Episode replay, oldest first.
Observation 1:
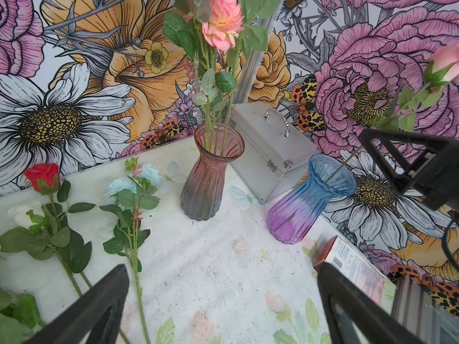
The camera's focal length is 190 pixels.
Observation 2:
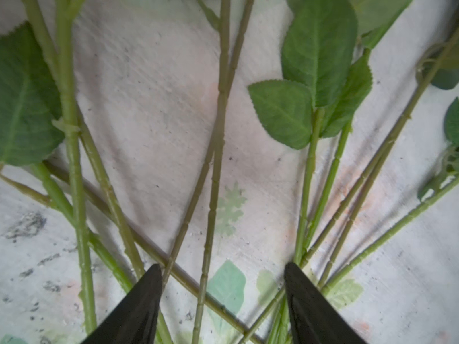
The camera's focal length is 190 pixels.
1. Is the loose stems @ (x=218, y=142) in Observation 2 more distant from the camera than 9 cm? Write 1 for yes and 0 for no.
1
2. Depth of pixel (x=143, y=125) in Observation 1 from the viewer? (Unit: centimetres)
I'd say 54.4 cm.
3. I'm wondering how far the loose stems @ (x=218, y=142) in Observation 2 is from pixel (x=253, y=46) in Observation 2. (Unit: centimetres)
Close to 5.8 cm.
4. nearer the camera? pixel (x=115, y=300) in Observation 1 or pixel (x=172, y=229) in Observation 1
It looks like pixel (x=115, y=300) in Observation 1 is nearer.
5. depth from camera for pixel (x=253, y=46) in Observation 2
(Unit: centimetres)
Depth: 11.3 cm.
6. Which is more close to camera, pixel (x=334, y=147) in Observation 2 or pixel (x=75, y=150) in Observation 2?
Should be pixel (x=75, y=150) in Observation 2.
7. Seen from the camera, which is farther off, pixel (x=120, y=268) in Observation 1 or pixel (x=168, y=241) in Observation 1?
Pixel (x=168, y=241) in Observation 1 sits farther back.
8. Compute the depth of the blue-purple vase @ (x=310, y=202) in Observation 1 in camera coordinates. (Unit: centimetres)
It's roughly 42.1 cm from the lens.
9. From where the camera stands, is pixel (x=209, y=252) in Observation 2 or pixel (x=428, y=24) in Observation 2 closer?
The closer one is pixel (x=209, y=252) in Observation 2.
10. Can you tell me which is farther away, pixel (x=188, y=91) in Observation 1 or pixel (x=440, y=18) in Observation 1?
Pixel (x=188, y=91) in Observation 1 is the more distant one.
